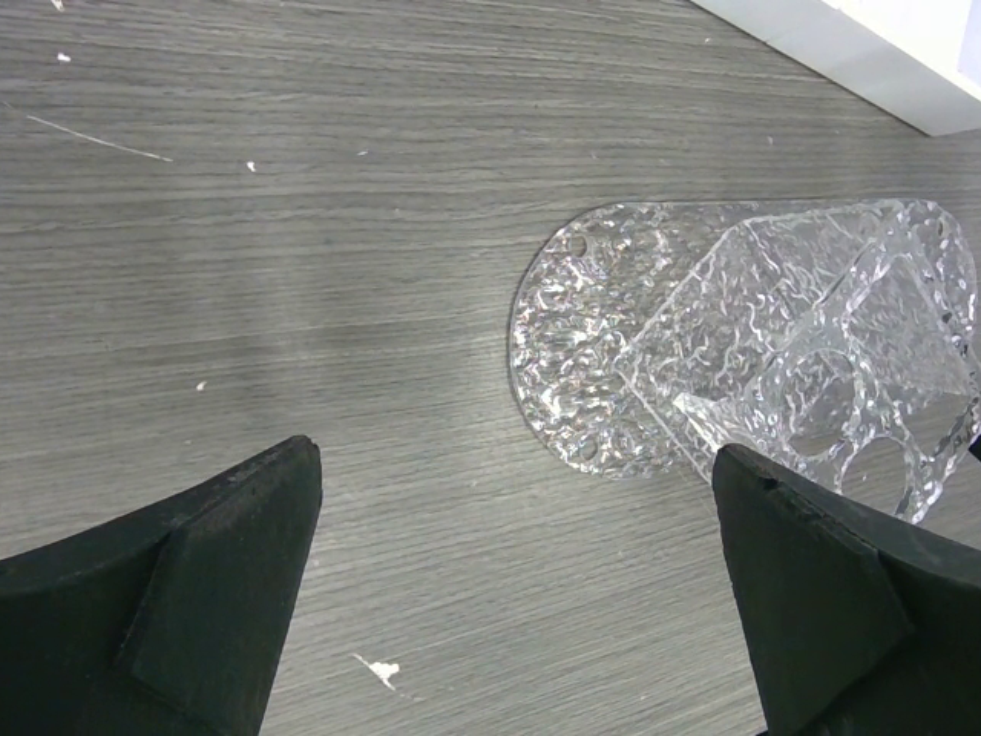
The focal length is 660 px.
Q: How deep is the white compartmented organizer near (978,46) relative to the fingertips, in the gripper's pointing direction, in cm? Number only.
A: 26.5
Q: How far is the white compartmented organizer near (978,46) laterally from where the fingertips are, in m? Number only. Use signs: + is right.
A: 0.238
